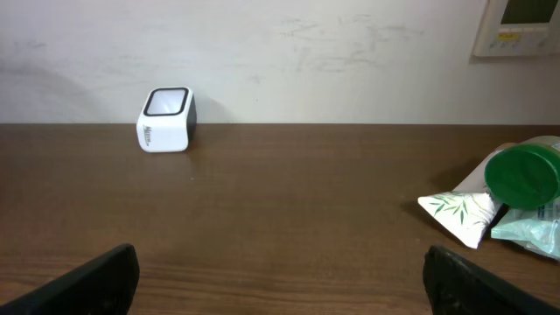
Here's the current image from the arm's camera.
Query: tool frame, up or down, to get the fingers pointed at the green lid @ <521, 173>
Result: Down
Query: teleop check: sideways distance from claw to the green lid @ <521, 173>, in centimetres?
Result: 26.4 centimetres right
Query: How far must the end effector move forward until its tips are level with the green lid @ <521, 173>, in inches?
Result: About 7.9 inches
